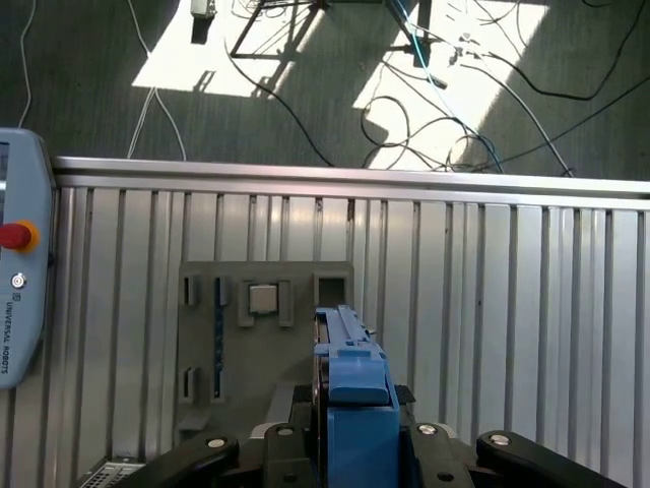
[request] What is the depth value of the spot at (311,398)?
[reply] It's 5.7 inches away.
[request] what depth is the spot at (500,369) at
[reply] About 19.1 inches.
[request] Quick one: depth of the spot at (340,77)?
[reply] That's 52.8 inches.
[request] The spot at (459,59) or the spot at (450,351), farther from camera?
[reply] the spot at (459,59)
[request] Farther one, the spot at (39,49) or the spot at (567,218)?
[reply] The spot at (39,49) is further.
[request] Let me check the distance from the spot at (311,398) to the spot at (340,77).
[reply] The distance is about 53.2 inches.
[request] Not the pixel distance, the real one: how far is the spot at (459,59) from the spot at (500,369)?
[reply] Looks like 46.9 inches.
